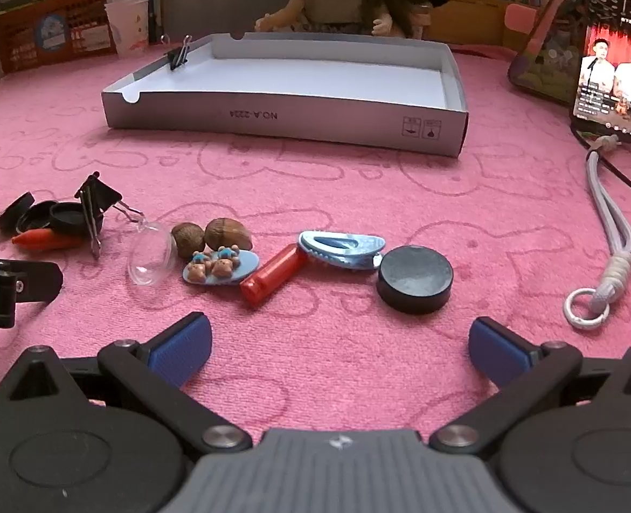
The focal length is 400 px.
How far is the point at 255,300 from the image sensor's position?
6.74 inches

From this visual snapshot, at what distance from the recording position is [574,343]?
14.8 centimetres

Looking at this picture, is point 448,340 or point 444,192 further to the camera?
point 444,192

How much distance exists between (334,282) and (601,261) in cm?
15.2

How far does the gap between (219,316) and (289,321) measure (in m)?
0.030

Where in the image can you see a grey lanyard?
(616,271)

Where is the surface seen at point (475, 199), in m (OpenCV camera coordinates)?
(0.098, -0.034, 0.230)

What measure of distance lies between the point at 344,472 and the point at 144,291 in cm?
15.5

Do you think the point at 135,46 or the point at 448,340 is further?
the point at 135,46

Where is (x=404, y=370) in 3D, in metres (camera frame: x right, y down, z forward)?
(0.034, 0.044, 0.148)

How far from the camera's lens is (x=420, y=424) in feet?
0.430

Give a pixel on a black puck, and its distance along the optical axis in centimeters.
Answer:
(415, 278), 16.9 centimeters

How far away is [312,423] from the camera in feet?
0.439

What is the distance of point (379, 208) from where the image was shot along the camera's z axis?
225 millimetres

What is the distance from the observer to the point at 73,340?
0.516 feet

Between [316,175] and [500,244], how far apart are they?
0.121 meters

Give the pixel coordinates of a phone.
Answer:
[616,64]

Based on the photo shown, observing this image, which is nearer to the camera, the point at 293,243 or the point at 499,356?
the point at 499,356

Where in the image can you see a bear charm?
(220, 267)

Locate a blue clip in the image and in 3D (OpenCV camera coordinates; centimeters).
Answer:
[341, 249], at (1.2, -0.3, 18.2)

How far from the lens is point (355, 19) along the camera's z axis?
1.524 ft

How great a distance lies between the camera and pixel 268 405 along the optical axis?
139mm

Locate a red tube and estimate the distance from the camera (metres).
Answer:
(274, 283), 0.176 metres
